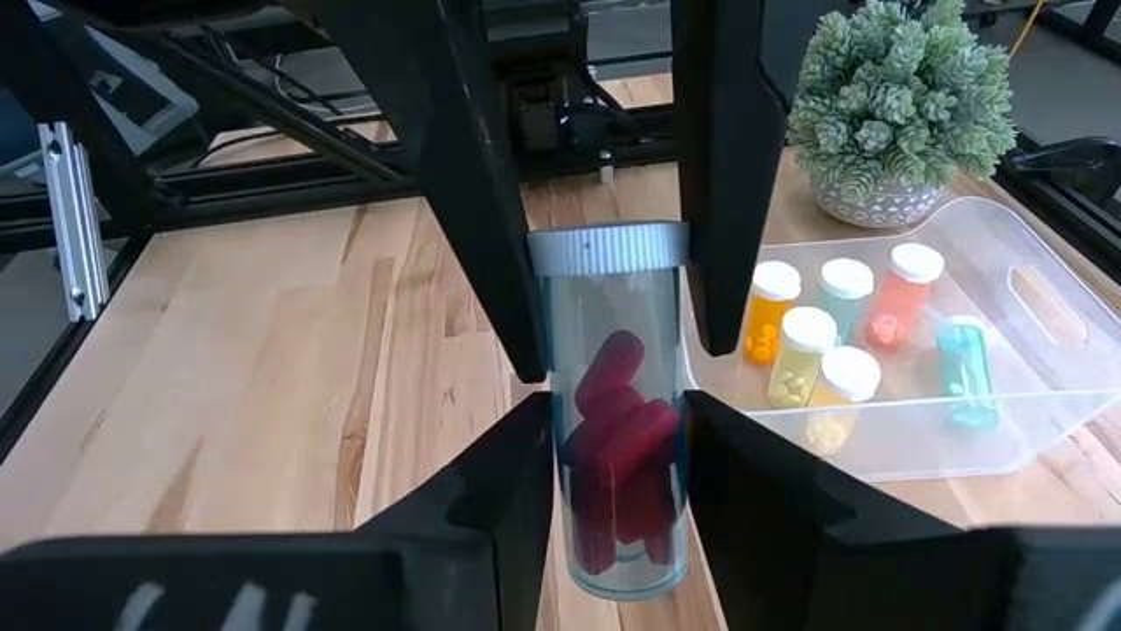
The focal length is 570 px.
To have a horizontal scan of the image reach the white round cap at (850, 367) before the pale blue-white ribbed cap at (613, 248), should it begin at the right or left edge?
[1] left
[2] right
Answer: 2
If you rotated this photo by 180 degrees, would the green plant be the higher of the two, compared with the white round cap at (850, 367)?
[1] no
[2] yes
Answer: 1
Sweeping your eyes across the image from right to left, which do you reach first, the green plant or the pale blue-white ribbed cap at (613, 248)?
[1] the pale blue-white ribbed cap
[2] the green plant
Answer: 2
In pixel coordinates where y counts downward from the top row, which of the green plant or the white round cap at (850, 367) has the smaller y value?
[1] the green plant
[2] the white round cap
Answer: 1
To stretch a string straight from the camera to one object, which needs the longer string, the white round cap at (850, 367) or the pale blue-white ribbed cap at (613, 248)?
[1] the pale blue-white ribbed cap
[2] the white round cap
Answer: 2
